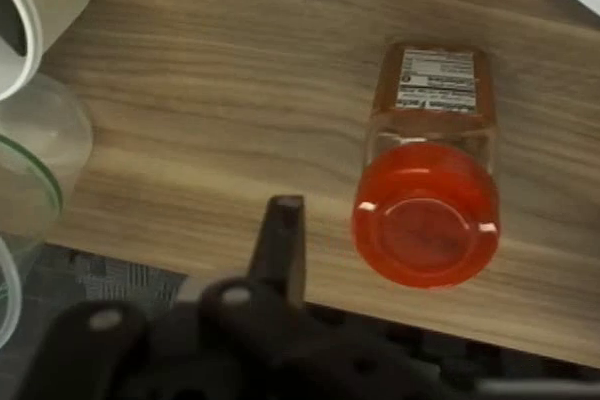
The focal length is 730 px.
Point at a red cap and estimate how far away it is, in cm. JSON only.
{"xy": [426, 203], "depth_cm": 20.8}
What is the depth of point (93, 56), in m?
0.319
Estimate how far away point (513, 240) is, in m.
0.340
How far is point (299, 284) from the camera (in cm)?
13.7
